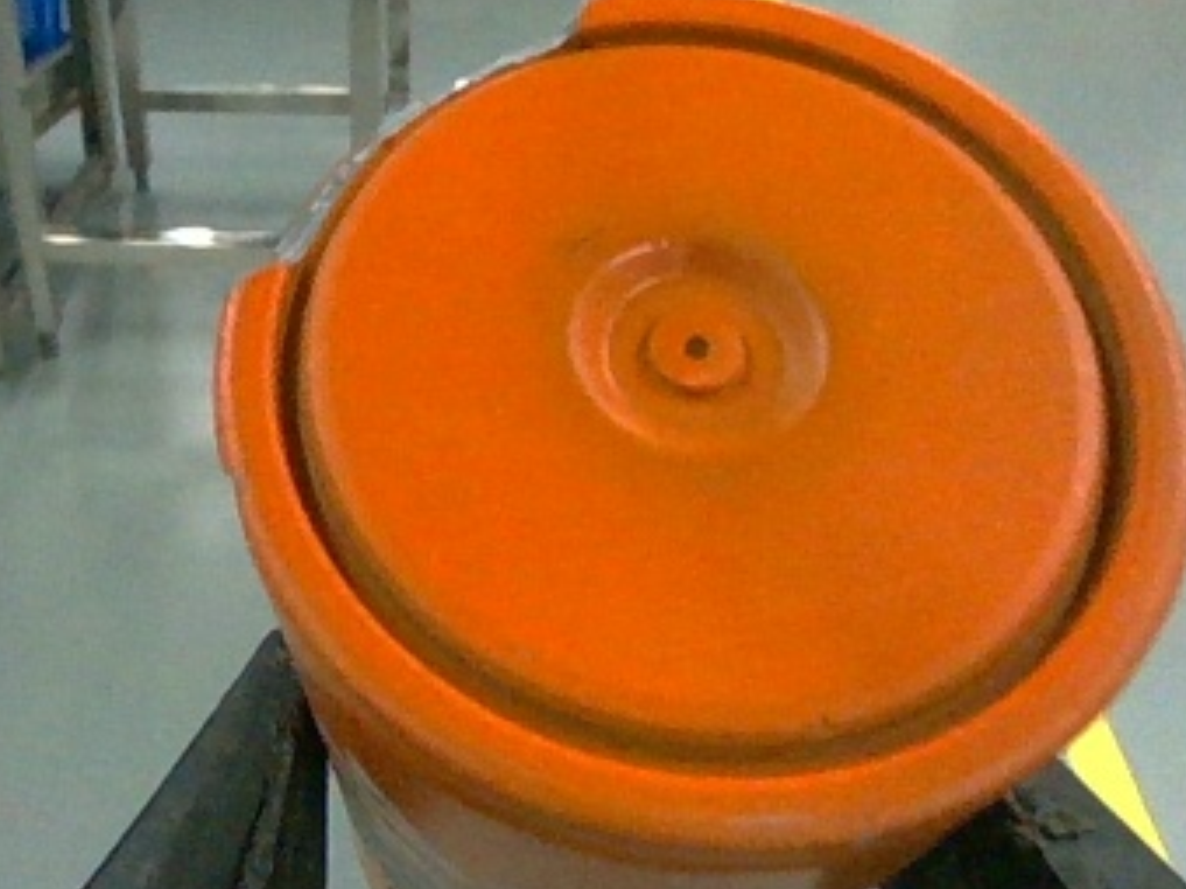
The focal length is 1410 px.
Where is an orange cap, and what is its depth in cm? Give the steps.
Location: (711, 421)
Edges: (356, 684), (1101, 201)
Apparent size = sqrt((1101 - 356)^2 + (684 - 201)^2) = 888 px
Actual size: about 4.3 cm
Distance = focal length * actual size / apparent size = 1410 * 4.3 / 888 = 6.8 cm
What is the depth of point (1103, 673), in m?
0.062
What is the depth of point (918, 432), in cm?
6.6
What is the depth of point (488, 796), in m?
0.063
